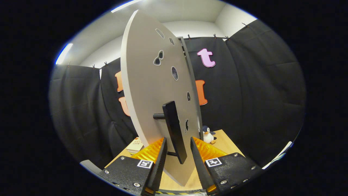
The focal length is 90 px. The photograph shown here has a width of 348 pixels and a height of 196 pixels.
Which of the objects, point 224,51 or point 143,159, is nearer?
point 143,159

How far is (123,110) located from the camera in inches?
35.23

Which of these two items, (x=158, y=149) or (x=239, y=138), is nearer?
(x=158, y=149)

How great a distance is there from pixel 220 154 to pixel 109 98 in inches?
48.39

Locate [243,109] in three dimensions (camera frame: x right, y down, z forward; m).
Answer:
(0.834, 0.120, 0.867)

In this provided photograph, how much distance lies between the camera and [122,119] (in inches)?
36.03

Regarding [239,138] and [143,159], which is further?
[239,138]

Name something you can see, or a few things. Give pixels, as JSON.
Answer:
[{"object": "wooden tabletop", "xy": [228, 144]}, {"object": "small penguin plush", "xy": [208, 134]}, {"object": "shoe cabinet door", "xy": [152, 81]}]

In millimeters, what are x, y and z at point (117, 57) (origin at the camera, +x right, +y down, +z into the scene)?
(-795, -679, 849)

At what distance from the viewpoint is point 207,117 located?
3.138 feet

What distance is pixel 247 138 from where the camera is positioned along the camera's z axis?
0.814 m

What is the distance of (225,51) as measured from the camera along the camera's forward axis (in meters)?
0.826

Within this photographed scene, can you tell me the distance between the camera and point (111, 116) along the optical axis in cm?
91.7

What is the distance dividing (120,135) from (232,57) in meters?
1.868

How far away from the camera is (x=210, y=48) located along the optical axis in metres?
0.849

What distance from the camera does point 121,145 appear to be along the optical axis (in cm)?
87.8

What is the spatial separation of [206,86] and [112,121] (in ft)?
4.145

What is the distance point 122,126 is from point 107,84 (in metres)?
0.655
